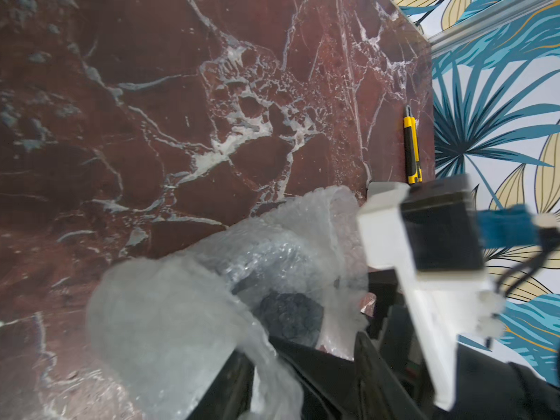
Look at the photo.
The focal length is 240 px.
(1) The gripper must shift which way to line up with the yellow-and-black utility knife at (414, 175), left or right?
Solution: Right
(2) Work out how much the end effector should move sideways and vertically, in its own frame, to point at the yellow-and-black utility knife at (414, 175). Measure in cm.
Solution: Right by 22.1 centimeters / down by 6.6 centimeters
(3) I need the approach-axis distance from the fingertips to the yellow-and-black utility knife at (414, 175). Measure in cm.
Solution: 38.0 centimeters
